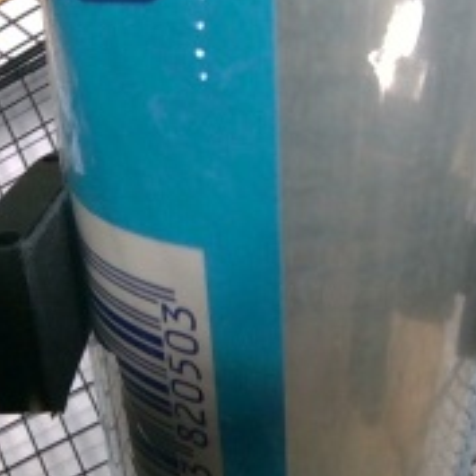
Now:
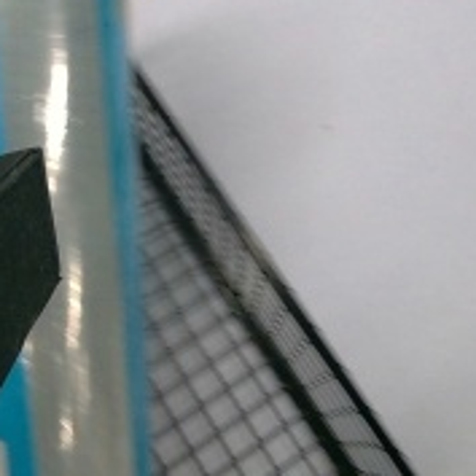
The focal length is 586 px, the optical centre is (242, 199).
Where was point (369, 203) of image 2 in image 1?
out of view
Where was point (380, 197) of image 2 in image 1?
out of view
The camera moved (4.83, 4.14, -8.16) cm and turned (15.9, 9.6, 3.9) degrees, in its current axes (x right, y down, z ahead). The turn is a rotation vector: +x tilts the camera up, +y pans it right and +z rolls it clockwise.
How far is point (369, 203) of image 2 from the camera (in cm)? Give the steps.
Match in image 1: out of view, so can't triangulate
Depth by eye ≈ 28.5 cm
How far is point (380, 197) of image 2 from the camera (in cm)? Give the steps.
Match in image 1: out of view, so can't triangulate
Depth by eye ≈ 28.6 cm
